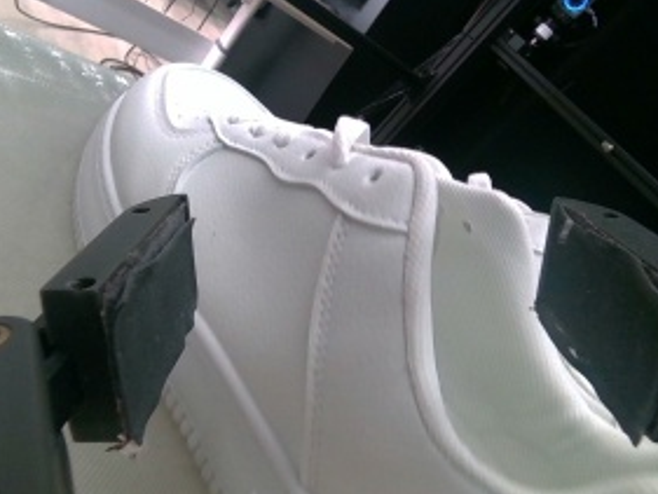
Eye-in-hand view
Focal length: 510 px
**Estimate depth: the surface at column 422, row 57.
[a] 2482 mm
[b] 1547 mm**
[b]

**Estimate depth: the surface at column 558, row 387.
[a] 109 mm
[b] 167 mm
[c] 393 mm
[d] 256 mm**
[a]

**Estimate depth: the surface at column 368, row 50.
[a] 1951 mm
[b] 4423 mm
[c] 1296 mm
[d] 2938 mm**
[c]

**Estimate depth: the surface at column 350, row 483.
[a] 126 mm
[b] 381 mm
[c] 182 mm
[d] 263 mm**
[a]

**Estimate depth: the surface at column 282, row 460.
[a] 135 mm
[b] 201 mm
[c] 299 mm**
[a]

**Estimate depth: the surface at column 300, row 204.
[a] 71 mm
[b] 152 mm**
[b]

